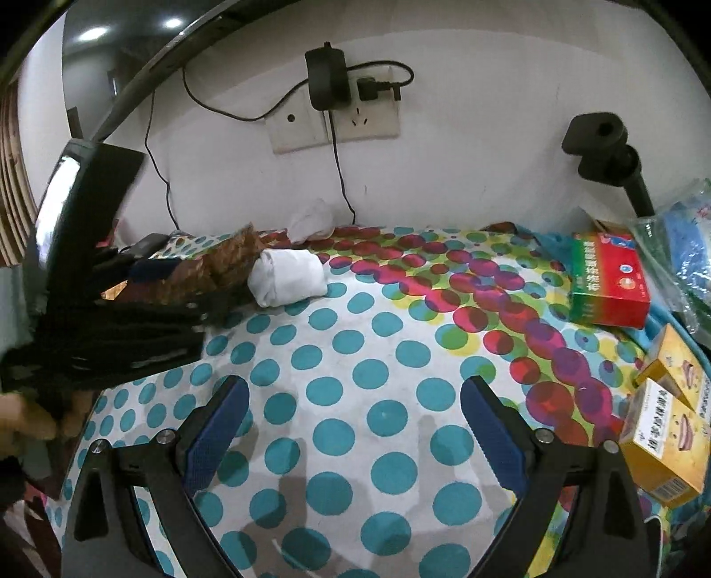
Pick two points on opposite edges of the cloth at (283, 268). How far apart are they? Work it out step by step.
Physical size ~ 4.8 cm
Opposite edges: (280, 249), (291, 303)
Size in pixels = sqrt((291 - 280)**2 + (303 - 249)**2) = 55 px
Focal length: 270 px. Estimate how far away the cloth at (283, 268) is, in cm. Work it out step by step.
Depth = focal length * physical size / size in pixels = 270 * 4.8 / 55 = 23.6 cm
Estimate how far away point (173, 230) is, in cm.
48.9
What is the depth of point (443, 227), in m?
0.321
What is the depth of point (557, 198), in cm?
24.0
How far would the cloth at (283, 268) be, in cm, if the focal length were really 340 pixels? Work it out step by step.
Depth = focal length * physical size / size in pixels = 340 * 4.8 / 55 = 29.7 cm
